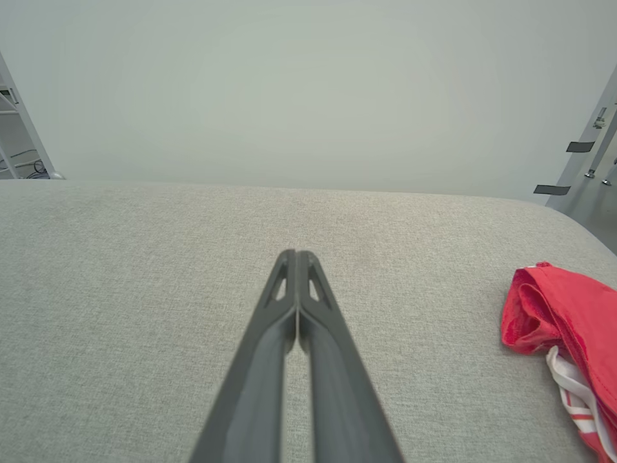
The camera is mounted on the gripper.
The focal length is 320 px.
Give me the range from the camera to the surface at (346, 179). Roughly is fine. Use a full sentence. The surface at (346, 179) lies at roughly 71cm from the camera.
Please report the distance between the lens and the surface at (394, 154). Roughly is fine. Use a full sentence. The scene depth at the surface at (394, 154) is 66cm.
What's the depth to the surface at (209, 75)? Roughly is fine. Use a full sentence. From the viewpoint of this photo, the surface at (209, 75) is 60cm away.
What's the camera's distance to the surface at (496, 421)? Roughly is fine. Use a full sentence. Measured from the camera, the surface at (496, 421) is 22cm away.
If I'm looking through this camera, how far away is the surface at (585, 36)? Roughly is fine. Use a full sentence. The range from the camera to the surface at (585, 36) is 51cm.
